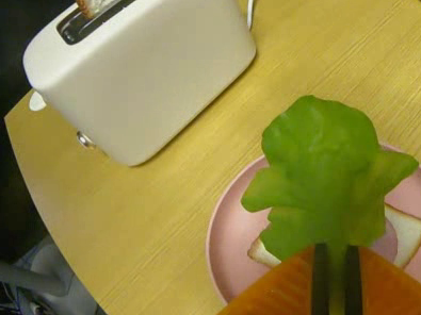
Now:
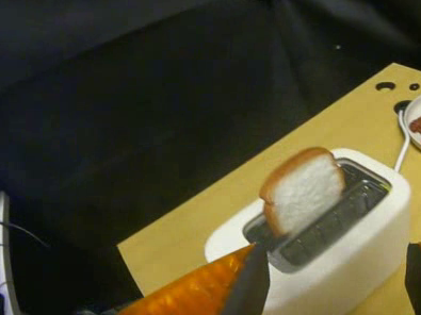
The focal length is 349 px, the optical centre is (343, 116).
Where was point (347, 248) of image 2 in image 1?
[135, 11]
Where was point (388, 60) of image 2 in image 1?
out of view
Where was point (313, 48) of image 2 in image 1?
out of view
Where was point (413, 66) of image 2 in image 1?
out of view
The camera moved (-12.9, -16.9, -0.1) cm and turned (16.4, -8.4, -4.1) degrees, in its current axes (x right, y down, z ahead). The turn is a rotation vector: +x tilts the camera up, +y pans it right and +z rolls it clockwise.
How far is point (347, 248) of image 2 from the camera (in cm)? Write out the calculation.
In image 1: (135, 11)
Lens distortion: too large to triangulate
Depth ≈ 28.6 cm
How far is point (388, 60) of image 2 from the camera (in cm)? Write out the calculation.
In image 1: out of view, so can't triangulate
Depth ≈ 94.2 cm
